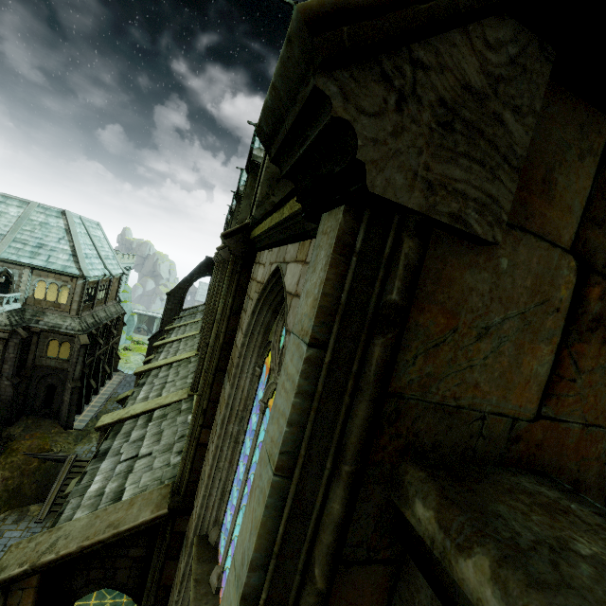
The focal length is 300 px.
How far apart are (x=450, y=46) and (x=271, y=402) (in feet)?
15.2

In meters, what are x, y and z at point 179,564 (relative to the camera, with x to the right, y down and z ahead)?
(-2.82, 5.98, 6.92)

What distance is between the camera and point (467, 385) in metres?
1.20

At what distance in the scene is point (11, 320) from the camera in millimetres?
26578

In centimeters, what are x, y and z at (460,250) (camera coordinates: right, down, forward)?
(58, -19, 111)

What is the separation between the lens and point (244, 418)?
5770 mm

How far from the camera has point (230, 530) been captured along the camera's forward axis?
4.96m

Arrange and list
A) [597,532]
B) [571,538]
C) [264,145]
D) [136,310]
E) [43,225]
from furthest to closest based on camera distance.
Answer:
[136,310]
[43,225]
[264,145]
[597,532]
[571,538]

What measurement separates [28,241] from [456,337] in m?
39.7

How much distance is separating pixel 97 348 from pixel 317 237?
132ft

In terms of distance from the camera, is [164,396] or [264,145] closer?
[264,145]

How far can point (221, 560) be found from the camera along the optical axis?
5.46 metres

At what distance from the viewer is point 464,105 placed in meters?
0.94

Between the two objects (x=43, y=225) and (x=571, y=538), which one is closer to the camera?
(x=571, y=538)

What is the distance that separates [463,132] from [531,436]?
1.30 metres

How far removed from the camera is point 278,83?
1.00 m

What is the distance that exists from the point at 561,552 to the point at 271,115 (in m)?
1.70

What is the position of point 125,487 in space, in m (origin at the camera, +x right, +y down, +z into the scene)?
(-4.65, 4.82, 7.94)

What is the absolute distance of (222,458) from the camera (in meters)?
5.92

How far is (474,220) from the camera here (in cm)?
101

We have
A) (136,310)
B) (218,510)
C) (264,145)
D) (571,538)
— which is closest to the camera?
(571,538)

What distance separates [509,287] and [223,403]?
5991 millimetres

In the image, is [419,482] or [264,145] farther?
[264,145]
